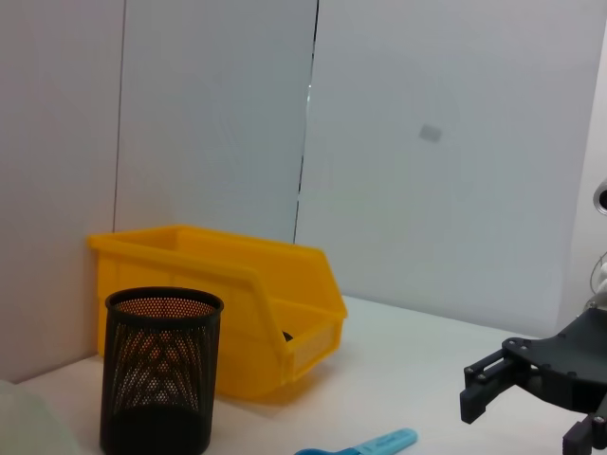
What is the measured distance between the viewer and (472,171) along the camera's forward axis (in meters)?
0.831

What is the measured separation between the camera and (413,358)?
26.01 inches

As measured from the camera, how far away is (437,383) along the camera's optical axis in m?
0.595

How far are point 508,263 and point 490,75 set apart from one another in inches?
10.43

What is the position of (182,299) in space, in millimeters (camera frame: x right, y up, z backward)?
(-90, -55, -455)

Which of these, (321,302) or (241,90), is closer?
(321,302)

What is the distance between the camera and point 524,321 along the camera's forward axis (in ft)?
2.697

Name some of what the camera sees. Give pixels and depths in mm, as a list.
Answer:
- bin (219, 303): 425 mm
- pen holder (162, 380): 390 mm

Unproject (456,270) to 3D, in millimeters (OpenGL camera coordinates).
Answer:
(235, -61, -853)

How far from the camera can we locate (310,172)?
93.0cm

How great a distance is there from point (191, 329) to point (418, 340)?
41.8 centimetres

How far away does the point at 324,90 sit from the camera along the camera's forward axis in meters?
0.907

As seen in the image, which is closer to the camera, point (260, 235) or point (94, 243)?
point (94, 243)

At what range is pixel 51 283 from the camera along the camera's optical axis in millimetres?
519

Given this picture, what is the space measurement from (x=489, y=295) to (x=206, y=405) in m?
0.545

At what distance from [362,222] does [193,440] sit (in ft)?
1.802

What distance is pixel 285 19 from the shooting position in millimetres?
822

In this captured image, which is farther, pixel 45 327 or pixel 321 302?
pixel 321 302
